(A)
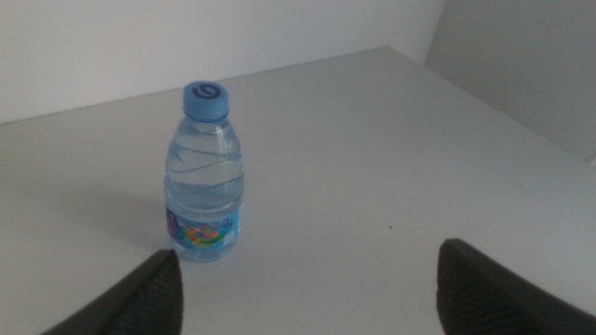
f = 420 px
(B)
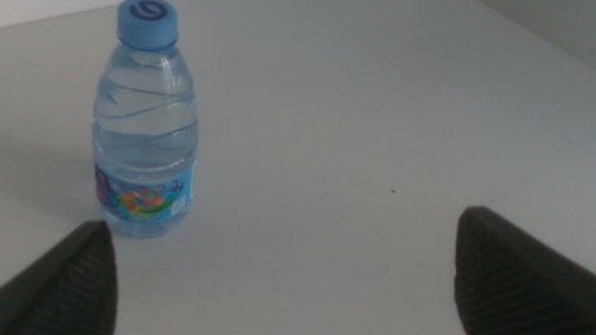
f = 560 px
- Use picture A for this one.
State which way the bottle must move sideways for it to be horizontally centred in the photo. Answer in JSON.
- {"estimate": "right"}
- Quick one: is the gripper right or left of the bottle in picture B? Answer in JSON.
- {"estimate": "right"}
